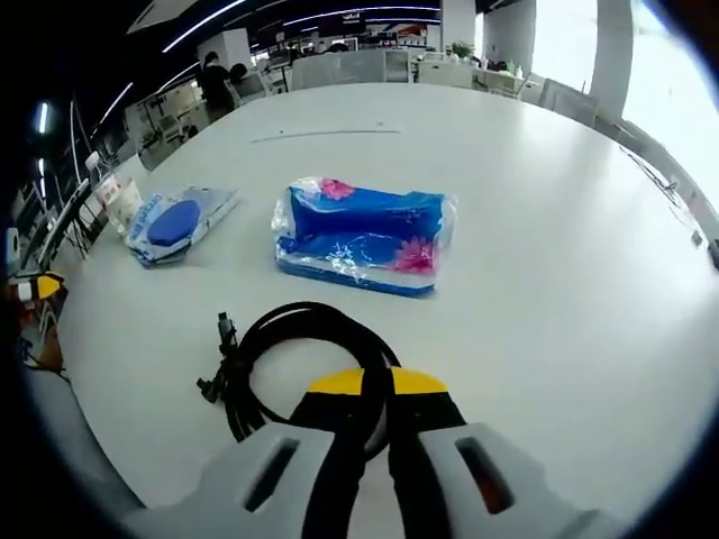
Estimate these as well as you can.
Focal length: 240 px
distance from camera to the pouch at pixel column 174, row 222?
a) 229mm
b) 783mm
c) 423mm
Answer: a) 229mm
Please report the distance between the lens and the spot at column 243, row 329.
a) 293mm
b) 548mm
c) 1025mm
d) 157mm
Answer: d) 157mm
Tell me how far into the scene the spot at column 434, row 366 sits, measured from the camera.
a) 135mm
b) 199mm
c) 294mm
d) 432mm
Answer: a) 135mm
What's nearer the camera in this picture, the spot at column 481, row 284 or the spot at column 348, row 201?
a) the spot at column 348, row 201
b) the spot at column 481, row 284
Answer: b) the spot at column 481, row 284
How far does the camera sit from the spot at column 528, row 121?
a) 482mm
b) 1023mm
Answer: a) 482mm
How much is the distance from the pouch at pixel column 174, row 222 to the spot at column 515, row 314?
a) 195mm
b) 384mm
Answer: b) 384mm
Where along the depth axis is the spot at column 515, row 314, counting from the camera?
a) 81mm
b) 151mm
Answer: b) 151mm
